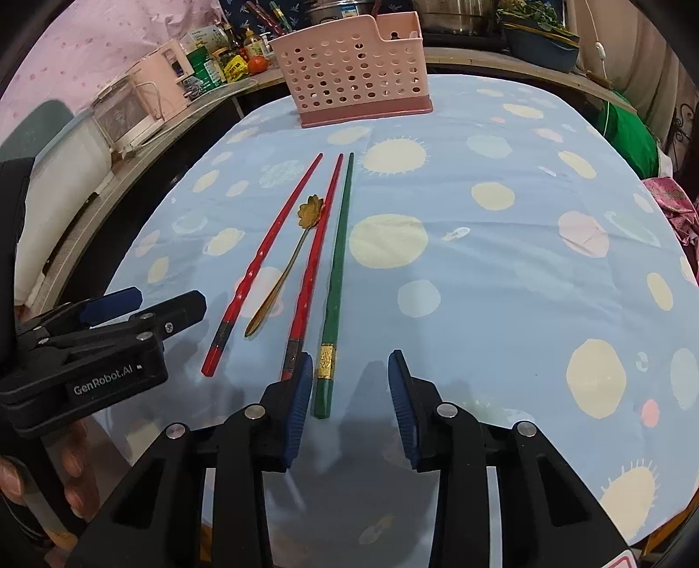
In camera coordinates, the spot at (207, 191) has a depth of 292 mm.
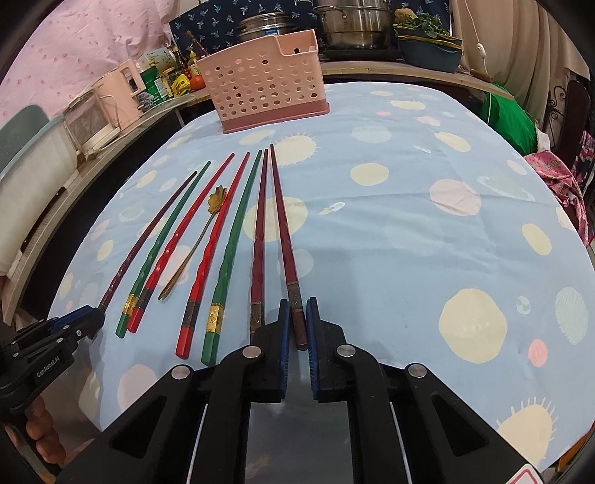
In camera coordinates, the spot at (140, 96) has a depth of 563 mm.
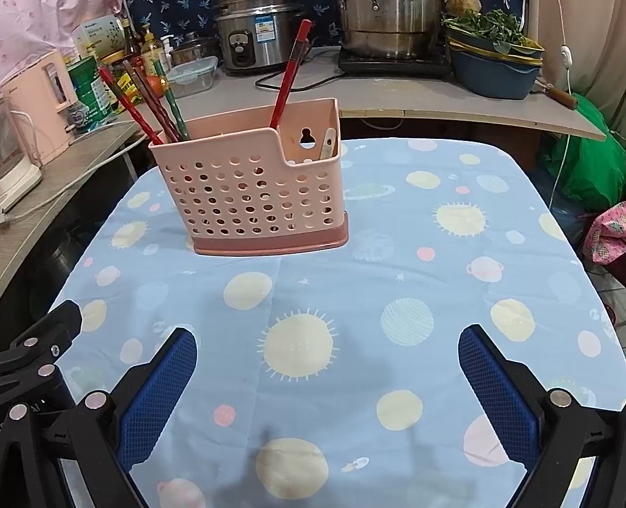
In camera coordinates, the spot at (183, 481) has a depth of 195 mm.
